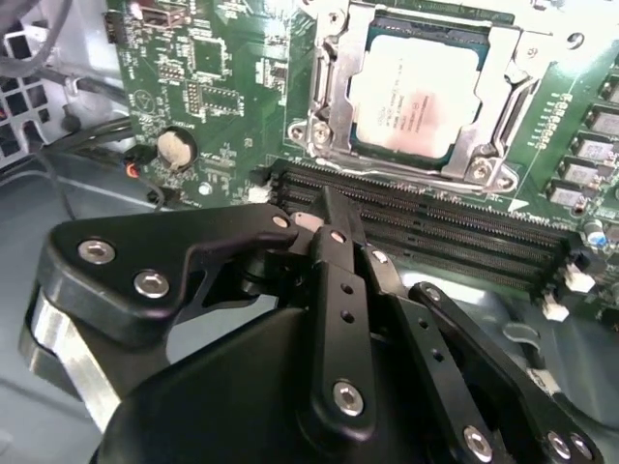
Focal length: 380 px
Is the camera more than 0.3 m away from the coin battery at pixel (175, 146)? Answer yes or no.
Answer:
no
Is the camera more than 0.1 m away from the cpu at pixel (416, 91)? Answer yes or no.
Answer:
yes
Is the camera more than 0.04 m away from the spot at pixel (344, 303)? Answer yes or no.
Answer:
yes
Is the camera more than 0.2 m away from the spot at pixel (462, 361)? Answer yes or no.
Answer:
no
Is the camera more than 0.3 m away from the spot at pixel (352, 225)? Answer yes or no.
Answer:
no
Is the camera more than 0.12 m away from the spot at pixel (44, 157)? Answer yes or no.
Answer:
yes
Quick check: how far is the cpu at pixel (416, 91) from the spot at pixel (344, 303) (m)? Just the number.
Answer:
0.096
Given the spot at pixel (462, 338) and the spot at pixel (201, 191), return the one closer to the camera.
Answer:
spot at pixel (462, 338)
